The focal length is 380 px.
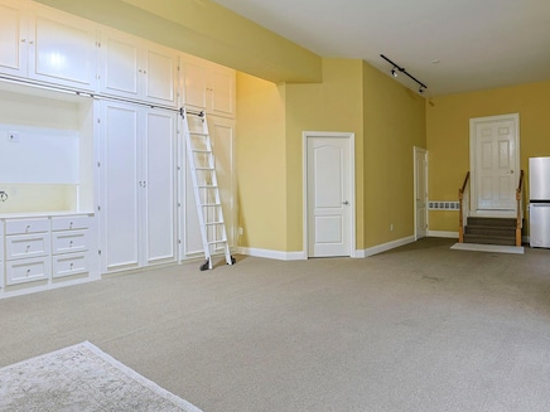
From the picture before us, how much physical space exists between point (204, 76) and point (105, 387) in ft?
15.5

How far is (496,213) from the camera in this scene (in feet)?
25.1

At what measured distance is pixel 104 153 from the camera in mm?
4815

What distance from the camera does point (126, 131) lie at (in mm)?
4999

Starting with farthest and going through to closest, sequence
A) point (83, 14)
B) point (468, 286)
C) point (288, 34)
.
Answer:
point (288, 34) → point (468, 286) → point (83, 14)

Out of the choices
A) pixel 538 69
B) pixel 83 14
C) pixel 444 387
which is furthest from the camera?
pixel 538 69

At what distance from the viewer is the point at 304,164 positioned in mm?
5874

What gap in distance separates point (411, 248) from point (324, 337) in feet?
14.6

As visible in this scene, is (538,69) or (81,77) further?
(538,69)

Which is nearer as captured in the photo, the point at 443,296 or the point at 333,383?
the point at 333,383

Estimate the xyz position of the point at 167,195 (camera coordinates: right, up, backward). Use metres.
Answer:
(-1.50, 0.15, -5.41)

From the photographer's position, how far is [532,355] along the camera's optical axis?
7.85 ft

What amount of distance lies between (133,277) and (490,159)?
7.15 m

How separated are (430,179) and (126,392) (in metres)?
7.80

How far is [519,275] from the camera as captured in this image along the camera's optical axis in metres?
4.61

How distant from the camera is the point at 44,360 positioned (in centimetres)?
257

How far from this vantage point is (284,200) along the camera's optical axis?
5.84 meters

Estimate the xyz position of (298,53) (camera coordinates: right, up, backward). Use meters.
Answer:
(0.34, 2.20, -5.31)

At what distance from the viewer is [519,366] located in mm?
2263

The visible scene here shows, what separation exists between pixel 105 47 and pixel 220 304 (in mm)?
3494

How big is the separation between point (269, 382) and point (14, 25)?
438 cm

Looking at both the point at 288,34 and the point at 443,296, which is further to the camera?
the point at 288,34

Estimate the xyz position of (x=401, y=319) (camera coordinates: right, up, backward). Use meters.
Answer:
(1.06, -0.94, -3.15)
